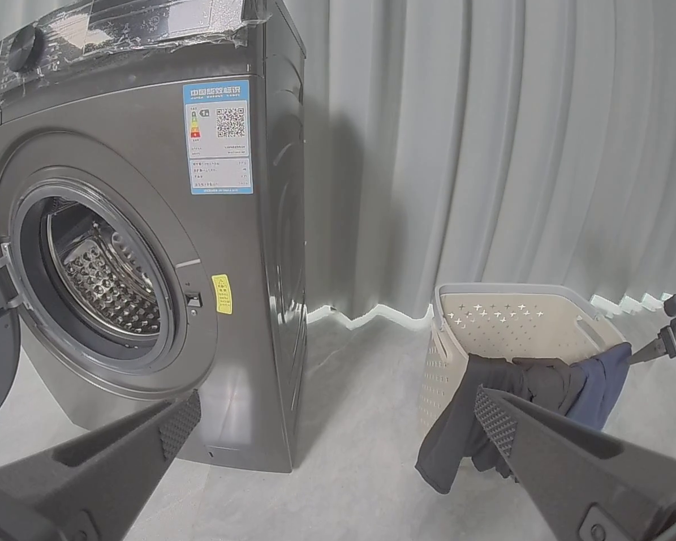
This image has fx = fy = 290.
The surface at (x=279, y=333): more than 68 cm from the lens or not? Reply YES or NO.

NO

how much deeper in the frame is the surface at (x=589, y=275) than the surface at (x=409, y=434)
I need it in cm.

35.8 cm

Depth to the surface at (x=255, y=374), please. I need it in cm.

40.7 cm

